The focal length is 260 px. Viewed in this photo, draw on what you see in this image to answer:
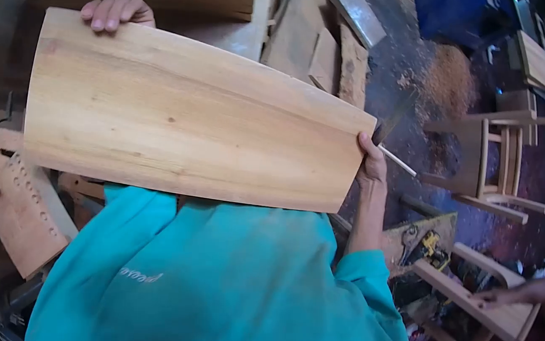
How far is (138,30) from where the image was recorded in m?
0.226

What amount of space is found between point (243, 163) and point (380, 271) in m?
0.329

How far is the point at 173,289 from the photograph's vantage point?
0.204 m

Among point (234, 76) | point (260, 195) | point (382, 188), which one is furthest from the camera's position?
point (382, 188)

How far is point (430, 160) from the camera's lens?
145.0 centimetres

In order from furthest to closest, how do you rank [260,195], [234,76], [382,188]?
[382,188] > [260,195] > [234,76]

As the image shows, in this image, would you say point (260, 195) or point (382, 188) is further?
point (382, 188)

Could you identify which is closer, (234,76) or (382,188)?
(234,76)

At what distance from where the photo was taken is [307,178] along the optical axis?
423mm

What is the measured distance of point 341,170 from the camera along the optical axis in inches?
17.74

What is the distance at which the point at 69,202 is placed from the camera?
2.083 feet

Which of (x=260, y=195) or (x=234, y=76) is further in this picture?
(x=260, y=195)

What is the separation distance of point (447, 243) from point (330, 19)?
4.009 ft

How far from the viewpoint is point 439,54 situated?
134.9cm

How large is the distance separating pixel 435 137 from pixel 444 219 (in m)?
0.681

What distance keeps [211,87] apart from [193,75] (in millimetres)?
26

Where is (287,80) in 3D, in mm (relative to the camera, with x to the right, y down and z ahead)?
(23, -121, 338)

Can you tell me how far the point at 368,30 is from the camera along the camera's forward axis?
989mm

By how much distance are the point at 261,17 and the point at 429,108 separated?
1.418 m

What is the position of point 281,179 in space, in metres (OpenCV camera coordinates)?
(0.014, 0.014, 0.399)

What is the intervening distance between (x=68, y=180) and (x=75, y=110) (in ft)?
1.816

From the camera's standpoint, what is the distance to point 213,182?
34.9cm

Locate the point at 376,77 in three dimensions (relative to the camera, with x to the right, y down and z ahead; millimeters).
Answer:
(642, -529, 1394)
